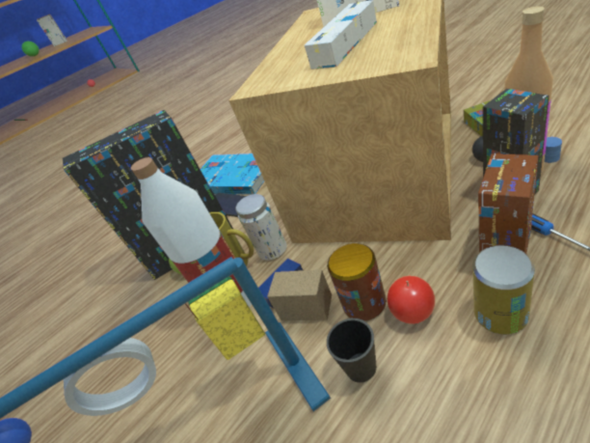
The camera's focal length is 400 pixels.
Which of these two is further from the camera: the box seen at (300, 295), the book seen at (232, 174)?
book
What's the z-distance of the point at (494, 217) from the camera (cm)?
54.7
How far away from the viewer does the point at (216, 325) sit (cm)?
49.5
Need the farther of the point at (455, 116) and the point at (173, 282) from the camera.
point at (455, 116)
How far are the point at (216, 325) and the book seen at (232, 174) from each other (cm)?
62.4
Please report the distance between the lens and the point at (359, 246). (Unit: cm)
59.8
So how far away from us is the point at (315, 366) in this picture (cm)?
59.6
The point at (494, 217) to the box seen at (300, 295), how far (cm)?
31.1
